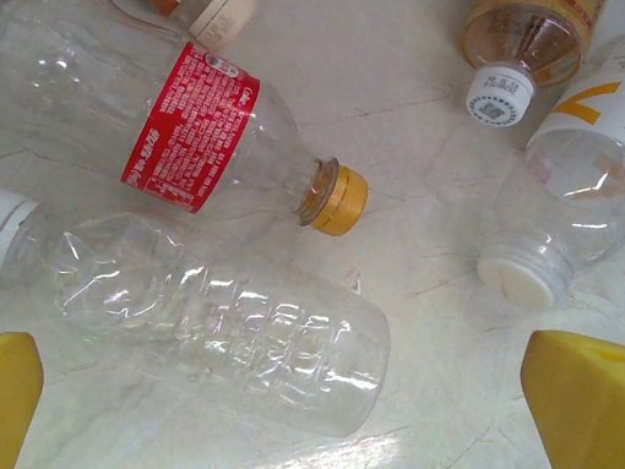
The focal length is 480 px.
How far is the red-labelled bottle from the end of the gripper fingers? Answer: 9.7 cm
